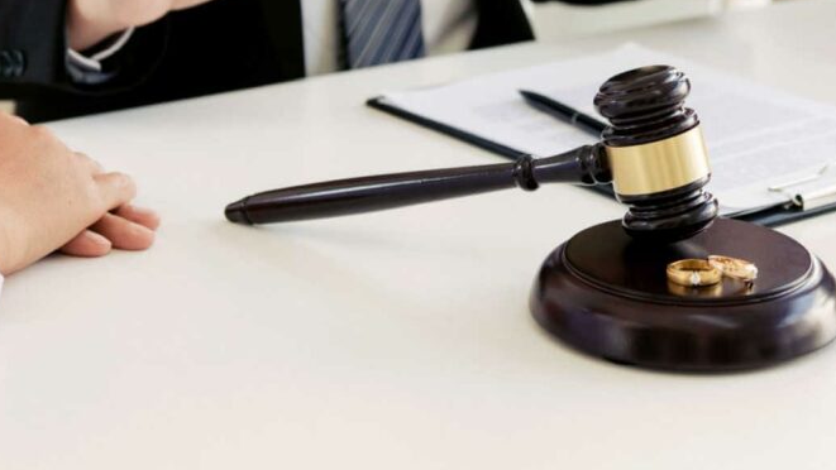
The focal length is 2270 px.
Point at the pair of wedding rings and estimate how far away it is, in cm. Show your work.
Position in the image: (711, 271)
Endpoints: (665, 272), (758, 269)
Size in pixels = sqrt((758 - 665)^2 + (272 - 269)^2) = 93 px
Physical size ≈ 3.3 cm
Distance from the camera = focal length * physical size / size in pixels = 2270 * 3.3 / 93 = 80.5 cm
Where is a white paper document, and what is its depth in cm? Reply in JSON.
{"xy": [731, 121], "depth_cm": 105.7}
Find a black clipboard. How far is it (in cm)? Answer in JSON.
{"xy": [767, 212], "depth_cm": 94.3}
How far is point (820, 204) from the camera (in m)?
0.951
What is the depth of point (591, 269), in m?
0.835
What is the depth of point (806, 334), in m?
0.812
